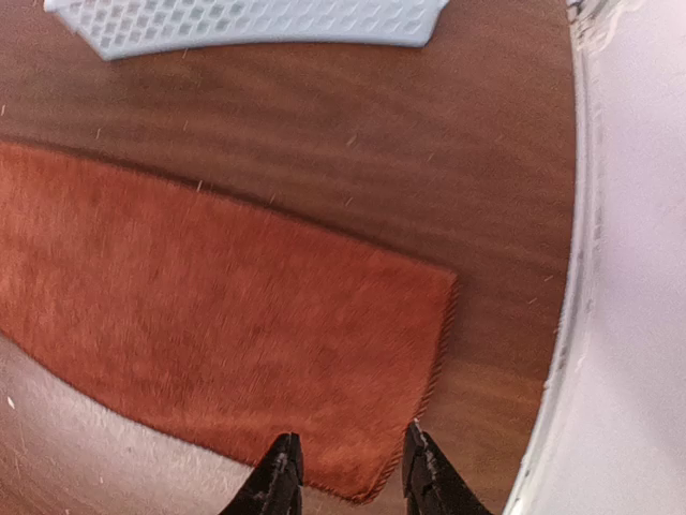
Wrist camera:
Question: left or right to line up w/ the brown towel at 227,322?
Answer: left

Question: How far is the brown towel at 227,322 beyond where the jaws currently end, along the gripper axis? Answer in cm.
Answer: 10.5

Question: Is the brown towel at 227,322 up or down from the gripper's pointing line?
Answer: down

